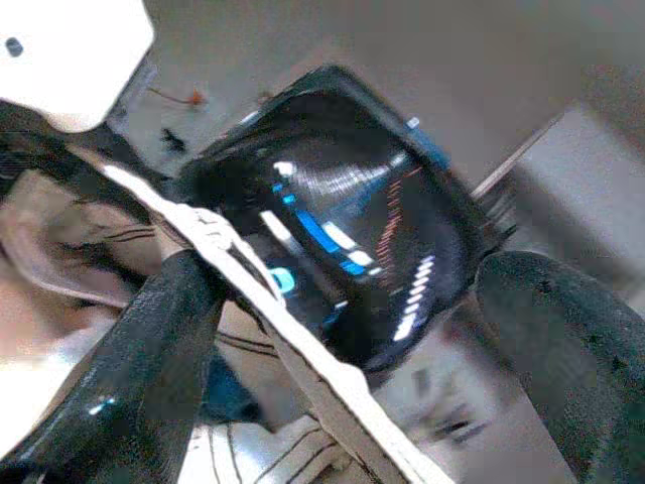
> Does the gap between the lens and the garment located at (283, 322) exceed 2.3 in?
yes
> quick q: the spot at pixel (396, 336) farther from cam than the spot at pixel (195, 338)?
yes
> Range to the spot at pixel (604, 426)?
2.6 in
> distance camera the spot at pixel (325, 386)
3.1 in
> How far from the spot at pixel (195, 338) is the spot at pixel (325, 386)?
1.1 in
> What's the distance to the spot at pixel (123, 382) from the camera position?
2.3 in
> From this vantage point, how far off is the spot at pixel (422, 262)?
26.6 in
